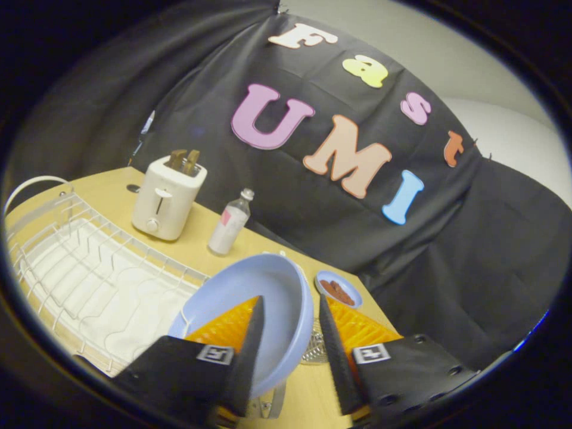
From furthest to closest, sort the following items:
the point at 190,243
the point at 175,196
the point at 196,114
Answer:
the point at 196,114 → the point at 190,243 → the point at 175,196

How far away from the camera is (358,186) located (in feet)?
2.687

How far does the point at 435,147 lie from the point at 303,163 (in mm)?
786

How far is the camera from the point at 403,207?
0.855m

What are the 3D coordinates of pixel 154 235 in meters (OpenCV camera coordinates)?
(-0.300, 0.051, 0.370)

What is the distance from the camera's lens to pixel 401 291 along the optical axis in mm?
906

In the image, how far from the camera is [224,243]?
0.449 metres

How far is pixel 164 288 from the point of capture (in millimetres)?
262

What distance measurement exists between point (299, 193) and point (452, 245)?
0.939 metres

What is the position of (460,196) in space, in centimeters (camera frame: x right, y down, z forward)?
(109.0, -14.9, 84.9)

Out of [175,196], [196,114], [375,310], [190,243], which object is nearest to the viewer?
[175,196]

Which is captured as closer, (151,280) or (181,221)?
(151,280)

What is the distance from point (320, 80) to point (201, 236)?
2.870 feet

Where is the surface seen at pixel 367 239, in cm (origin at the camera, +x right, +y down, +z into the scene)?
(38.4, 13.4, 85.3)

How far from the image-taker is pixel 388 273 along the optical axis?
88.7 cm

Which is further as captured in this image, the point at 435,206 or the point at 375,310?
the point at 435,206

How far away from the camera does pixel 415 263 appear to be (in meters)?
0.943

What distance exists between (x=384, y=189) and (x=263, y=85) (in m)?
0.780

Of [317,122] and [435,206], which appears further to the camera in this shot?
[435,206]

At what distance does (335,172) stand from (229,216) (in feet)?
1.780

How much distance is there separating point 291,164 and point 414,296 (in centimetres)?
103.0

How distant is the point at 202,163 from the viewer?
2.434 feet

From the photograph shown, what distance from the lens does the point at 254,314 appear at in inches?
4.33
